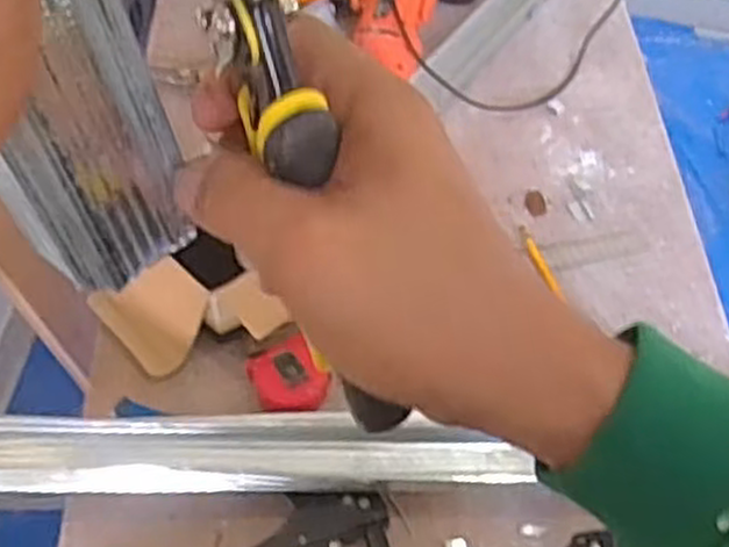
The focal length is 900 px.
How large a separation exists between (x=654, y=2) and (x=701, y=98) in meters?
0.294

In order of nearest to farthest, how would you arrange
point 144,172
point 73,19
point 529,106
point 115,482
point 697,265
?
point 73,19
point 144,172
point 115,482
point 697,265
point 529,106

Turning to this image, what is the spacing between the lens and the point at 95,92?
26.0cm

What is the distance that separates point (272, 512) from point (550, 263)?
364 mm

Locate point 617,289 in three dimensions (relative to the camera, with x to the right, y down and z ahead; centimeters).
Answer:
(24.8, 1.6, 86.7)

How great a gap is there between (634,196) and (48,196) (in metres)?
0.781

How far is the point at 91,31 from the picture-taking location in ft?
0.821

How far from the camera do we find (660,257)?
2.940 feet

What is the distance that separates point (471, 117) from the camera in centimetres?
101.6

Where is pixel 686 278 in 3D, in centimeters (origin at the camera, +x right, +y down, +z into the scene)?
(32.2, 0.5, 88.3)

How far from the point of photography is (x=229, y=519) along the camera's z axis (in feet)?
2.407

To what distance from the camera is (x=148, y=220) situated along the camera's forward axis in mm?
297

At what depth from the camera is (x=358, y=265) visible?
250 mm

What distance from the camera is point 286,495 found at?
0.728m

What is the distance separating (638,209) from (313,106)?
73.6cm

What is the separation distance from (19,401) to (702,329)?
1203 millimetres

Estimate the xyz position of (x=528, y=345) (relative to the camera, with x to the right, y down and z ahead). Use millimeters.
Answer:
(47, 20, 255)

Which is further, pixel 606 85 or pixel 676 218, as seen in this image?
pixel 606 85

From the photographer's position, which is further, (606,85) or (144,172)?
(606,85)

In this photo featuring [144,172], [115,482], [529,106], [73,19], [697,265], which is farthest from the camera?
[529,106]

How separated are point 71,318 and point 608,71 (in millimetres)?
677

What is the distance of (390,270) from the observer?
25.1 centimetres
